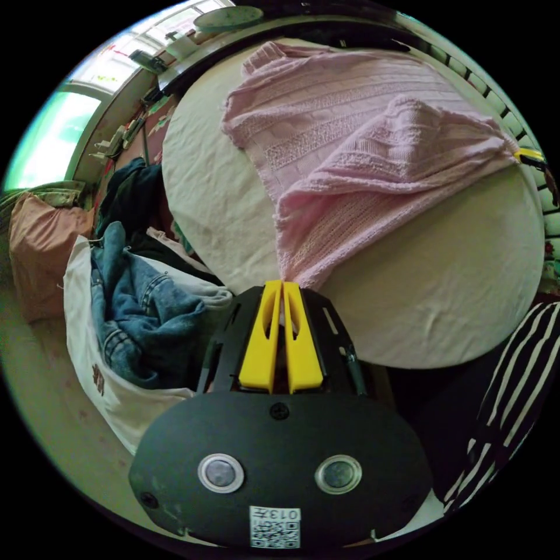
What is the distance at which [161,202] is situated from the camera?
12.20 inches

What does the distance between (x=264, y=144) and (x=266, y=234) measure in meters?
0.13

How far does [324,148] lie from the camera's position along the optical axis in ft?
0.52

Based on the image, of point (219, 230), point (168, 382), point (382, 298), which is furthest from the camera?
point (219, 230)

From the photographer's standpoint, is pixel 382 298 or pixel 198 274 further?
pixel 198 274

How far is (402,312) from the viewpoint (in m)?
0.16

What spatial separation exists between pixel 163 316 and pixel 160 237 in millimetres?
265

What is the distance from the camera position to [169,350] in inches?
4.34

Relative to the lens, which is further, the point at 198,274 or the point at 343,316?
the point at 198,274

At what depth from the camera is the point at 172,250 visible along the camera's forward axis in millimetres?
264

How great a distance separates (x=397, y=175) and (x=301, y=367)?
204mm

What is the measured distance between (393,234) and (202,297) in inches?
8.78

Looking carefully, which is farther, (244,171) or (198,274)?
(198,274)

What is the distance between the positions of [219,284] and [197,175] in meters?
0.18

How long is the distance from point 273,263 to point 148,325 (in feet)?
0.48

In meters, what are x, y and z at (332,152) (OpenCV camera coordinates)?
(0.059, -0.157, 0.155)

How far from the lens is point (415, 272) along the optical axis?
0.15 meters

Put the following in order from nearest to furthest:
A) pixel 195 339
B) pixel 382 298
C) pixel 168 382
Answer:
pixel 168 382, pixel 195 339, pixel 382 298

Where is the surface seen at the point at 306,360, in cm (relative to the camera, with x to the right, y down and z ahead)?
(1.1, 3.5, 7.0)

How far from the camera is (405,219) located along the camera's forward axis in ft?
0.47

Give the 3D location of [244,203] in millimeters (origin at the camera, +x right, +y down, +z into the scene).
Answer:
(-51, -103, 195)

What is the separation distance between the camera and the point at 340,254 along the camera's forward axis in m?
0.16

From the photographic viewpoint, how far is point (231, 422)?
41mm
